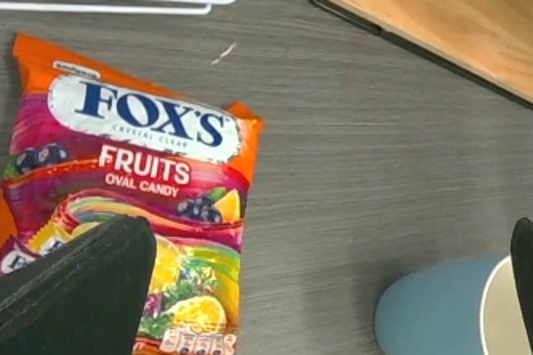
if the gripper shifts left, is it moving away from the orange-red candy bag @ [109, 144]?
No
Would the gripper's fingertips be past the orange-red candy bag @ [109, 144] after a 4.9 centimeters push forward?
No
